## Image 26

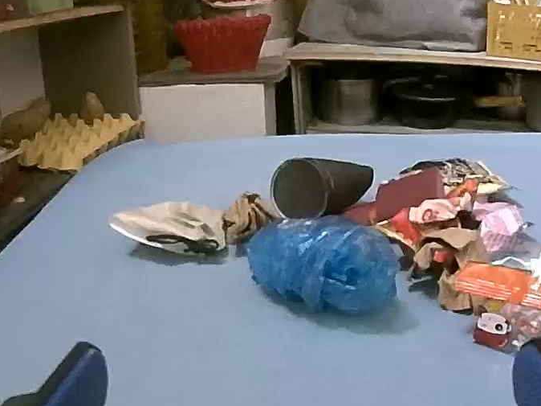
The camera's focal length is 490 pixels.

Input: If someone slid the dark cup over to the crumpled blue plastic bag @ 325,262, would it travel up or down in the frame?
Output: Down
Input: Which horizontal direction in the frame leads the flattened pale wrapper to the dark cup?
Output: Right
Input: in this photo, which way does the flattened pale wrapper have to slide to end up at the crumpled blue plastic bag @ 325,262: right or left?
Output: Right
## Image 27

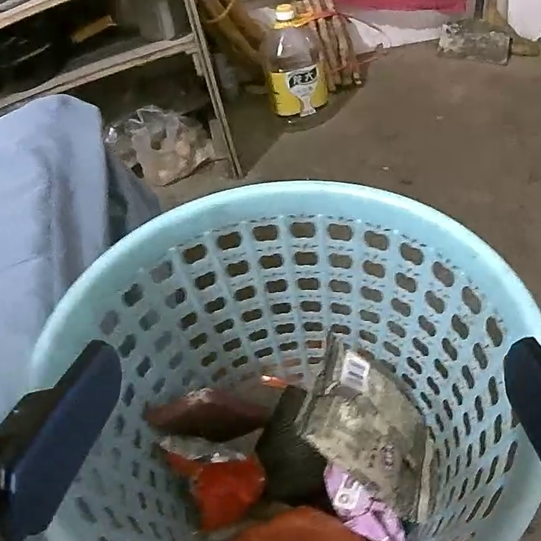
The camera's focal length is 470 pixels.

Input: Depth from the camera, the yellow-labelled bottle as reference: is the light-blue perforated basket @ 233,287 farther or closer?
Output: Closer
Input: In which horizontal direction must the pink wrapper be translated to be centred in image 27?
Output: Left
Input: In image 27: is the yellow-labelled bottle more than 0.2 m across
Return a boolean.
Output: False
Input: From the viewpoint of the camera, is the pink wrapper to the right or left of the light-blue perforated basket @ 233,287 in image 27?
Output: Right
